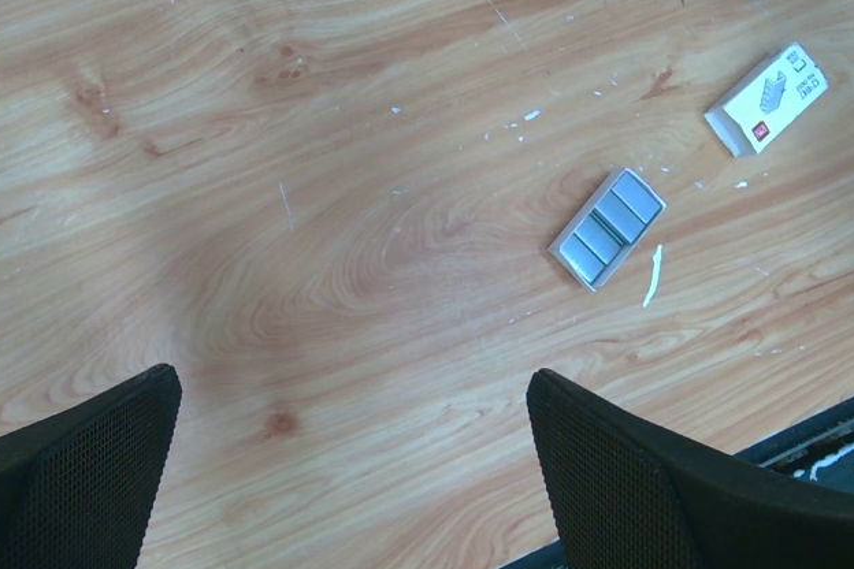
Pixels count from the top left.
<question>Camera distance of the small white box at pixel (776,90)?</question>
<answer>30.0 cm.</answer>
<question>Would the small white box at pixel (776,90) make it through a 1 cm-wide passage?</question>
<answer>No.</answer>
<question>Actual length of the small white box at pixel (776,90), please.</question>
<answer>5.8 cm.</answer>
